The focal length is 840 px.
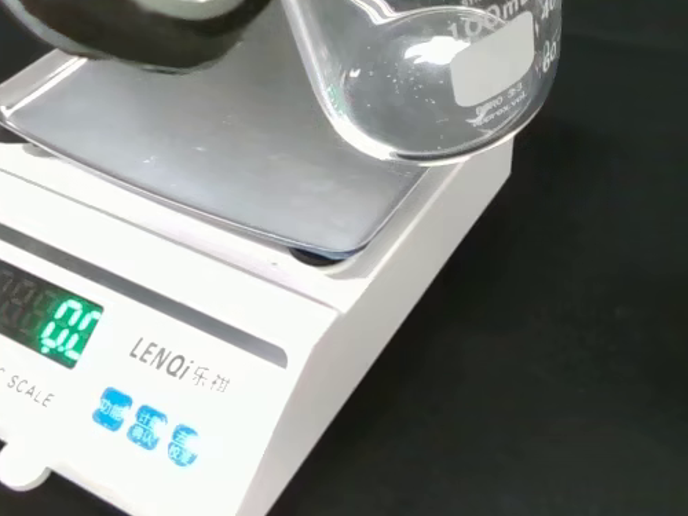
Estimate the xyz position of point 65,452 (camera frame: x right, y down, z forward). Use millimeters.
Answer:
(-99, 69, 301)

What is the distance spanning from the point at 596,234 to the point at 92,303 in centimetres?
23.1

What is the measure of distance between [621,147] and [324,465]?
240 millimetres

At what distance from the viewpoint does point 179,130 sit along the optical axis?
0.348 m

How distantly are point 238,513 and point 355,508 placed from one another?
4.9 centimetres

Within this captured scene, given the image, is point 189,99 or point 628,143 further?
point 628,143

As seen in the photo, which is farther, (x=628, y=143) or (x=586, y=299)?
(x=628, y=143)

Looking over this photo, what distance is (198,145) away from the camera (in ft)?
1.119

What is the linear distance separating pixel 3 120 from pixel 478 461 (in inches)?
9.22

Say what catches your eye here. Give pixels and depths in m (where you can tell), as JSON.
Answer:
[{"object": "beaker", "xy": [430, 48]}, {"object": "electronic balance", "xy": [190, 336], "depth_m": 0.298}]

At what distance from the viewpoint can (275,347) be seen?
0.287m

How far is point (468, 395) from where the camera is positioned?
338 millimetres

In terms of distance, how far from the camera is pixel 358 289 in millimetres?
304

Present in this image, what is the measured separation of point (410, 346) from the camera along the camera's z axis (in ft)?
1.171

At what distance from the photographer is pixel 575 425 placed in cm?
32.6

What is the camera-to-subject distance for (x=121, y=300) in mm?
311

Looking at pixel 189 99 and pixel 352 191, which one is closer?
pixel 352 191

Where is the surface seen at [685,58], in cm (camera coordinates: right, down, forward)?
(20.0, -11.7, 49.6)
